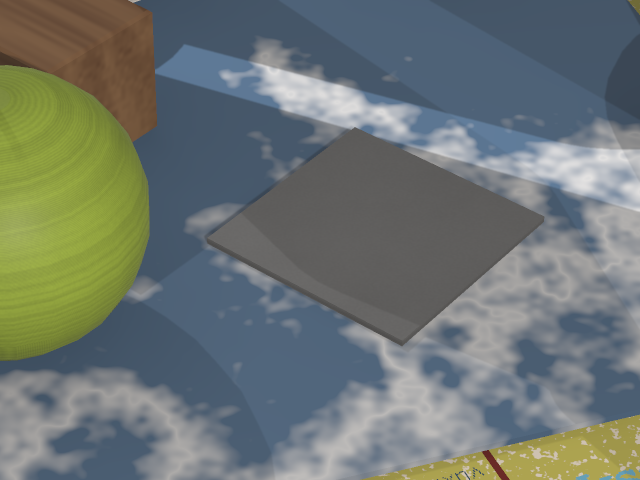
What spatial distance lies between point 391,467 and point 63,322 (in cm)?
9.1

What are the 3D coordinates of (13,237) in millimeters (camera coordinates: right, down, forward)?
(-75, -1, 510)

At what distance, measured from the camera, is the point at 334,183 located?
615 mm

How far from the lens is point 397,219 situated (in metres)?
0.603

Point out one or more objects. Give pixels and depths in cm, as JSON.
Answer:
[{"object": "tile", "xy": [376, 234], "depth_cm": 59.7}]

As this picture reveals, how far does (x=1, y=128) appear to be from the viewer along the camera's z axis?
51.7 centimetres

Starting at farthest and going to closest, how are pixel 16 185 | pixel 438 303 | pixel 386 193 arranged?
1. pixel 386 193
2. pixel 438 303
3. pixel 16 185

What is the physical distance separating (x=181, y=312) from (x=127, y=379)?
0.030 meters

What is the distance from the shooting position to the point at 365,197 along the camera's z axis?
2.003 ft

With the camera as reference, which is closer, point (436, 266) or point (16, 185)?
point (16, 185)

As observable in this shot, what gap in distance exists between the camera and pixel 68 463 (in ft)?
1.731

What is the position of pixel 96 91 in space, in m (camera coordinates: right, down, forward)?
(-0.065, -0.043, 0.607)

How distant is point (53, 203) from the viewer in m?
0.513

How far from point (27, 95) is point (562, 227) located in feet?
0.547

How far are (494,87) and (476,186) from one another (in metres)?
0.055

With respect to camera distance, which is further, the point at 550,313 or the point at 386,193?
the point at 386,193

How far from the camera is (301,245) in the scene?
23.34 inches

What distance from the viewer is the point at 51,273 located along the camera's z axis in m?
0.516
